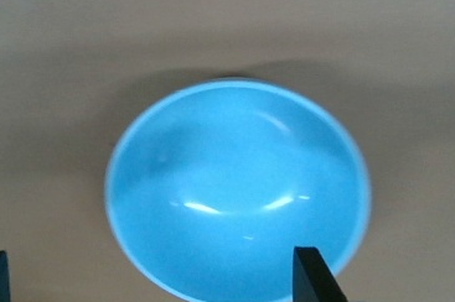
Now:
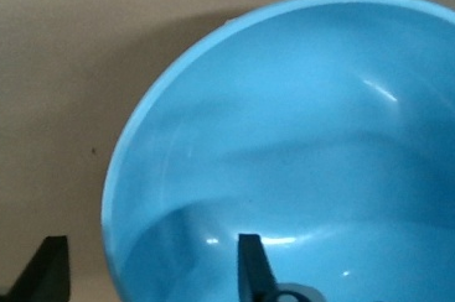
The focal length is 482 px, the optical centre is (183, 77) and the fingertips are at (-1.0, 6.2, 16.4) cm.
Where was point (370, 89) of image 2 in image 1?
[276, 129]
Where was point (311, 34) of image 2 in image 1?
[240, 94]
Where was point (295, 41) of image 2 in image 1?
[232, 100]
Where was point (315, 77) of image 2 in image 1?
[243, 119]
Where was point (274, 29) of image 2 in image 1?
[218, 89]
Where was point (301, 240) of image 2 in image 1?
[226, 215]
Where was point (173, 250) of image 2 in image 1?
[149, 210]
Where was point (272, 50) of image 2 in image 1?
[217, 101]
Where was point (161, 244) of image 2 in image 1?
[141, 205]
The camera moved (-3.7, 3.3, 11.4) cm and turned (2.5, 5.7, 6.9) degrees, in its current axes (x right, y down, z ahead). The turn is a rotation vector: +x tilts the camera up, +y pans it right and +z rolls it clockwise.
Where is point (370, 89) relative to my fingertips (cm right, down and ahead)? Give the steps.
In image 1: (276, 129)
Lens distortion: small
Corrected for the turn = (276, 129) rotated by (-2.5, -5.7, -6.9) degrees = (234, 141)
Disparity in x = 234 - 370 = -136 px
Pixels from centre = 234 - 183 = 51 px
Depth = (focal length * move right - pixels from centre * move ahead) / disparity = (482 * (-3.7) - 51 * 11.4) / (-136) = (-1783.4 - 581.4) / (-136) = -2364.8 / (-136) = 17.4 cm
Right of the camera = (x - centre x) * depth / focal length = (370 - 183) * 17.4 / 482 = 6.8 cm
Down from the camera = (y - centre y) * depth / focal length = (89 - 77) * 17.4 / 482 = 0.4 cm
Offset = (right, down, depth) - fingertips = (6.8, 0.4, 17.4) - (-1.0, 6.2, 16.4) = (7.8, -5.8, 1.0) cm
Would the fingertips close on that exact spot? no
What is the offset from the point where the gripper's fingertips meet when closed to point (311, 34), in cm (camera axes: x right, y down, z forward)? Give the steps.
In image 1: (240, 94)
Lens distortion: small
Corrected for the turn = (240, 94) rotated by (-2.5, -5.7, -6.9) degrees = (195, 111)
Disparity in x = 195 - 311 = -116 px
Pixels from centre = 195 - 183 = 12 px
Depth = (focal length * move right - pixels from centre * move ahead) / disparity = (482 * (-3.7) - 12 * 11.4) / (-116) = (-1783.4 - 136.8) / (-116) = -1920.2 / (-116) = 16.6 cm
Right of the camera = (x - centre x) * depth / focal length = (311 - 183) * 16.6 / 482 = 4.4 cm
Down from the camera = (y - centre y) * depth / focal length = (34 - 77) * 16.6 / 482 = -1.5 cm
Offset = (right, down, depth) - fingertips = (4.4, -1.5, 16.6) - (-1.0, 6.2, 16.4) = (5.4, -7.7, 0.2) cm
Would the fingertips close on that exact spot? no
